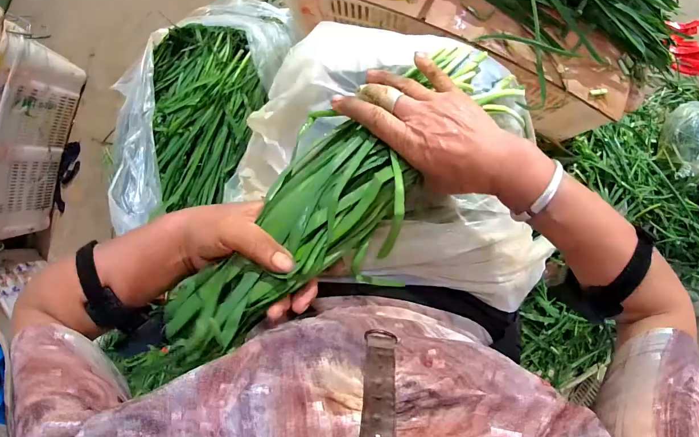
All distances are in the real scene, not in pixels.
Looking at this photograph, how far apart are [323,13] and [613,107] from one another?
0.449 metres

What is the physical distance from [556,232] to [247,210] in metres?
0.241

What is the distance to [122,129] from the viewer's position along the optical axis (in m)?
0.651

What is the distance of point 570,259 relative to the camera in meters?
0.245

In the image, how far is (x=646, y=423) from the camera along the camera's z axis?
0.130 metres

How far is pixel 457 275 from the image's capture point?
34.3 centimetres

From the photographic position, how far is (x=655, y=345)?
170 mm

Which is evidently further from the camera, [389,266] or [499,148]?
[389,266]

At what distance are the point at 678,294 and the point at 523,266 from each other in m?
0.196

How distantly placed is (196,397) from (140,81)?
68.3cm

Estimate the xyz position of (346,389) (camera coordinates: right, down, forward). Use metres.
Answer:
(-0.005, 0.105, 0.197)

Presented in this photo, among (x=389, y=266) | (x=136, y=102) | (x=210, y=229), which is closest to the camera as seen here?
(x=210, y=229)

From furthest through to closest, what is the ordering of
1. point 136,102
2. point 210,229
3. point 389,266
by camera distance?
point 136,102, point 389,266, point 210,229

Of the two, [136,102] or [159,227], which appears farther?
[136,102]

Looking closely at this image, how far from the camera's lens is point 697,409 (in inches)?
4.57

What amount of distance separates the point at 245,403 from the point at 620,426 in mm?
235

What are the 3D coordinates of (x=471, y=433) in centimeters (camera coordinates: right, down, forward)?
(6.7, 13.4, 17.5)

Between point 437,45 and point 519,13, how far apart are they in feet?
0.432

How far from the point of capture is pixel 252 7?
0.628 m

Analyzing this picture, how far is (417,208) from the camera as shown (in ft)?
1.137

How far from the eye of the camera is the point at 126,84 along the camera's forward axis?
2.112ft

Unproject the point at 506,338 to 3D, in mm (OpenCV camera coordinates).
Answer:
(180, 147, 368)
